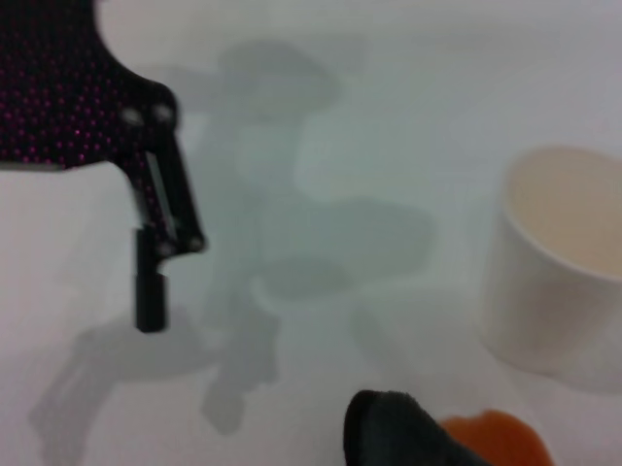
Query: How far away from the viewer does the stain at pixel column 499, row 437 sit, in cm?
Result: 26.8
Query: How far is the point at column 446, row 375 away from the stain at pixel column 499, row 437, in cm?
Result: 3.6
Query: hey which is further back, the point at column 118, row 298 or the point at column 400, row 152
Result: point at column 400, row 152
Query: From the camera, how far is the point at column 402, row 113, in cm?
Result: 42.9
